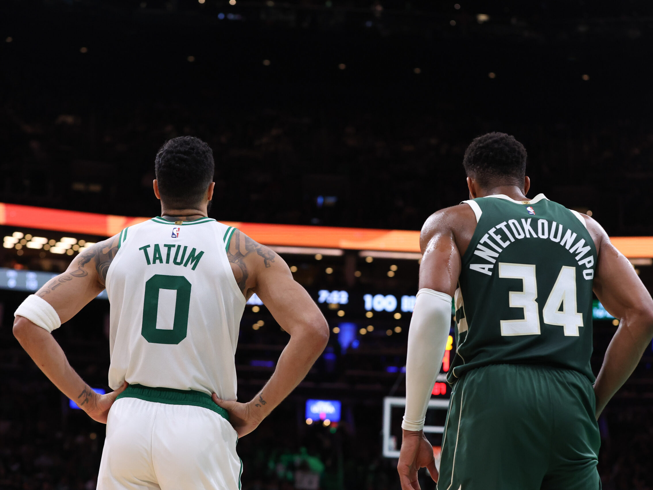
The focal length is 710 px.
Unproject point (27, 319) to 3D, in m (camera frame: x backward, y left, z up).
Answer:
(-2.84, 1.19, -0.30)

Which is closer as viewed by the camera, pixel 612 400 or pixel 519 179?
pixel 519 179

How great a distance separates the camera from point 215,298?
2.80 meters

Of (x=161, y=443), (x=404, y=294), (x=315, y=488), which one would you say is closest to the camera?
(x=161, y=443)

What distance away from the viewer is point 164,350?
274 centimetres

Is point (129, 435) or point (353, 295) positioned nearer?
point (129, 435)

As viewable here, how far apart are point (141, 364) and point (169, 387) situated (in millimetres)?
146

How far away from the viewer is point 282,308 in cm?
286

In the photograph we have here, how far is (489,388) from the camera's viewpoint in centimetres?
270

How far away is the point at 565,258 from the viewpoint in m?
2.89

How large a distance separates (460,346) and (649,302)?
845 millimetres

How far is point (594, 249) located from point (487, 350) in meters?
0.65

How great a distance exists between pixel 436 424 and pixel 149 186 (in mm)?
11726

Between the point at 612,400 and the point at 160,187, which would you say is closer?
the point at 160,187

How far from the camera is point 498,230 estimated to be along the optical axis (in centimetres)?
291

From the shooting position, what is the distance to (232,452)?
274cm

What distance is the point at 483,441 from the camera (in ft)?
8.65

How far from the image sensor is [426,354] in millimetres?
2839

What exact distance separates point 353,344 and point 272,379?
54.5 feet

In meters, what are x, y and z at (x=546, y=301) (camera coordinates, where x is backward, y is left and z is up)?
(-2.82, -0.88, -0.22)

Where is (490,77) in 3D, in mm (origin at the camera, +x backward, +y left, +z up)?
(-22188, -5115, 5235)

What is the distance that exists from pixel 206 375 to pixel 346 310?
16667 millimetres

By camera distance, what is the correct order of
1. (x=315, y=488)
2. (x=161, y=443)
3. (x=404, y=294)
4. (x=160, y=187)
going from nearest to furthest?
(x=161, y=443) → (x=160, y=187) → (x=315, y=488) → (x=404, y=294)
